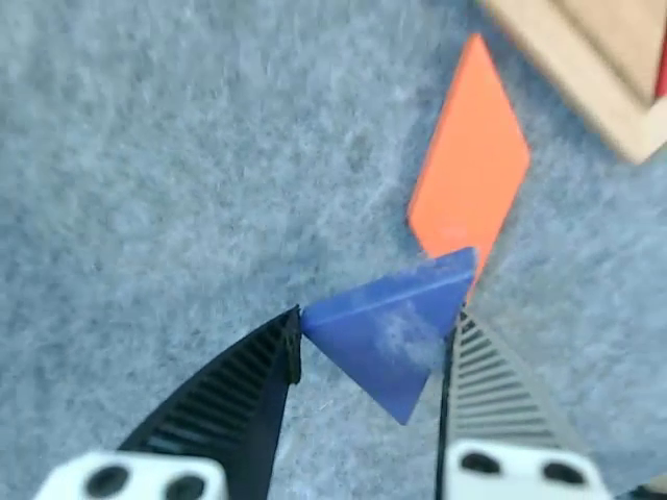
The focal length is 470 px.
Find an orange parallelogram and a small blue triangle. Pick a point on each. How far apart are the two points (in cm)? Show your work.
Orange parallelogram: at (477, 156), depth ≈ 12.3 cm
Small blue triangle: at (383, 330), depth ≈ 12.2 cm
Difference across the image ≈ 5.2 cm
Depth difference = 12.3 − 12.2 = 0.1 cm
Straight-line distance = √(difference across the image² + depth difference²) = √(5.2² + 0.1²) = 5.2 cm
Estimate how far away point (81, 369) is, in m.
0.16
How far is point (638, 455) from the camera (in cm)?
17.2
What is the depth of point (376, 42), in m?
0.12
